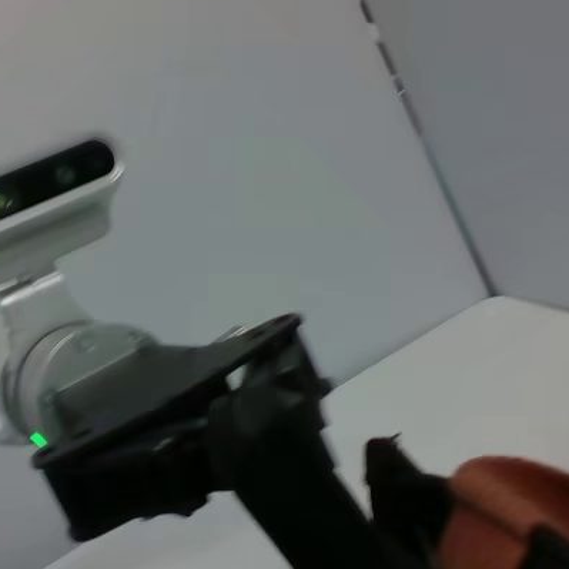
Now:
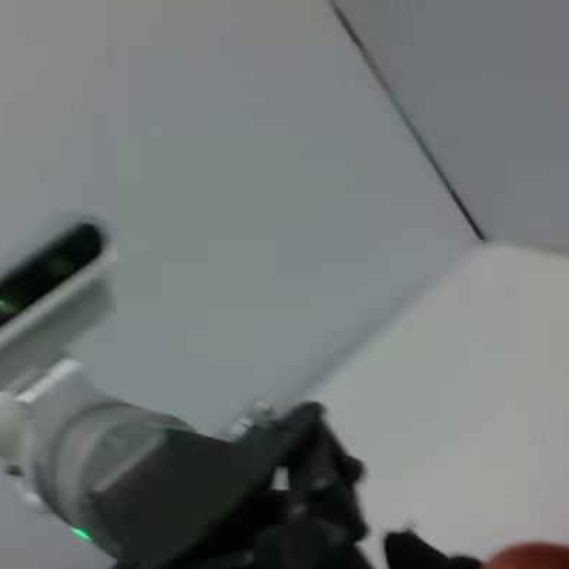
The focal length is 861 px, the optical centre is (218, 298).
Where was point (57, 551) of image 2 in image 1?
[12, 533]
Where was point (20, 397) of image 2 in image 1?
[1, 301]
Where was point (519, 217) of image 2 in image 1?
[530, 273]
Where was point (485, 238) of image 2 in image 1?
[497, 294]
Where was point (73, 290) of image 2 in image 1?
[74, 200]
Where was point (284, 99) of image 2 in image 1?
[316, 120]
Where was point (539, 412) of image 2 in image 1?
[522, 458]
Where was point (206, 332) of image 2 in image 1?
[200, 338]
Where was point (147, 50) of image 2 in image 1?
[190, 48]
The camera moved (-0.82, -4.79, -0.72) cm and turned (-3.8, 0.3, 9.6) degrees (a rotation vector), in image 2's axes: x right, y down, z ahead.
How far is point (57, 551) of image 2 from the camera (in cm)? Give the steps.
Match in image 1: (12, 533)
Lens distortion: small
With the camera's turn undone = (12, 533) rotated by (3.8, -0.3, -9.6) degrees = (47, 504)
Shift in y = 504 - 551 = -47 px
Pixels from centre = 504 - 298 = 206 px
Depth = (focal length * move down - pixels from centre * move ahead) / shift = (861 * (-4.79) - 206 * (-0.72)) / (-47) = (-4124.19 - (-148.32)) / (-47) = -3975.87 / (-47) = 84.6 cm
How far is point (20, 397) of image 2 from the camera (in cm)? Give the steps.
Match in image 1: (1, 301)
Lens distortion: small
With the camera's turn undone = (1, 301) rotated by (3.8, -0.3, -9.6) degrees = (-5, 281)
Shift in y = 281 - 397 = -116 px
Pixels from centre = 281 - 298 = -17 px
Depth = (focal length * move down - pixels from centre * move ahead) / shift = (861 * (-4.79) - (-17) * (-0.72)) / (-116) = (-4124.19 - 12.24) / (-116) = -4136.43 / (-116) = 35.7 cm
